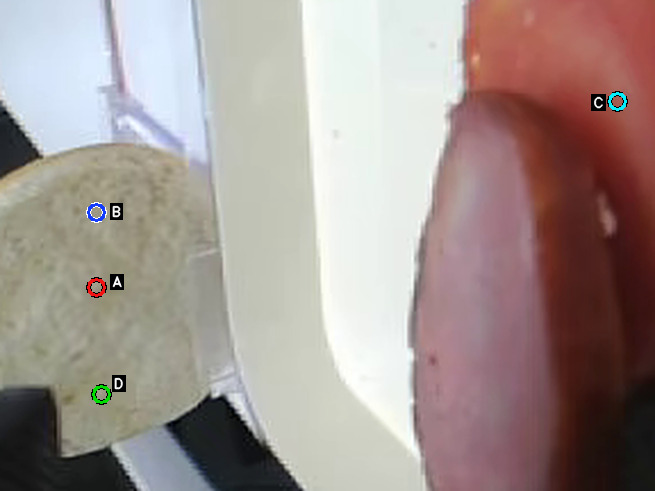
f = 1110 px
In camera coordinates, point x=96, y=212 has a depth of 30.7 centimetres.
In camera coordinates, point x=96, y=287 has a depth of 31.3 centimetres.
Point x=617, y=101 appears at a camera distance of 12.7 centimetres.
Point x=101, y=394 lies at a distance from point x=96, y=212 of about 5.6 centimetres.
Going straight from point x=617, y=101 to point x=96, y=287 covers 21.1 centimetres.
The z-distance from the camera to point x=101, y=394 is 32.6 centimetres.
